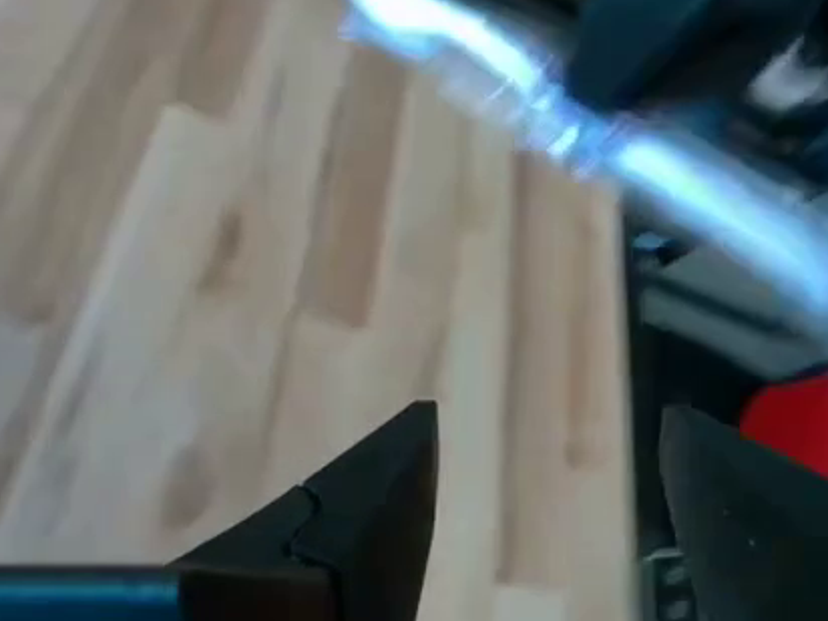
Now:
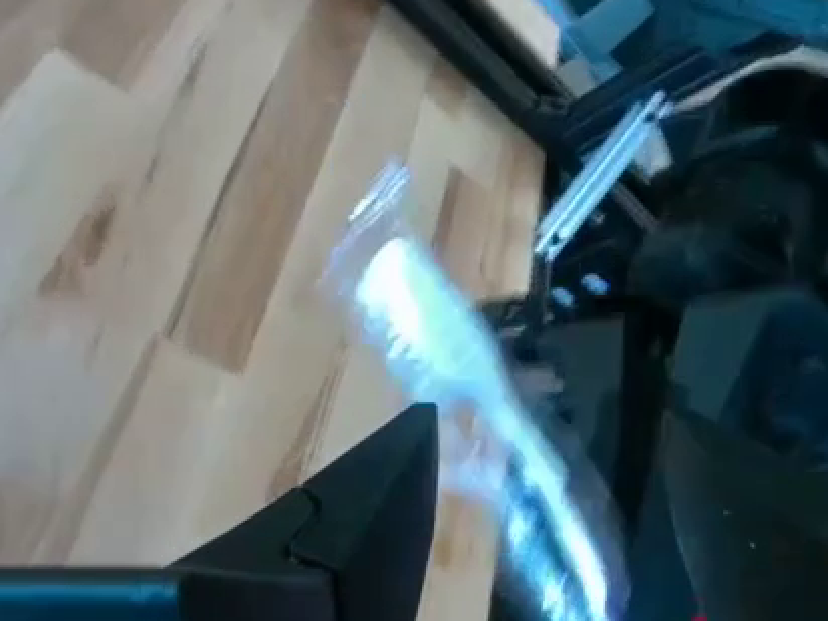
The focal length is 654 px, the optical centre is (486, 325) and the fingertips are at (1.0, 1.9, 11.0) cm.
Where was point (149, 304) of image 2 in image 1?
[282, 284]
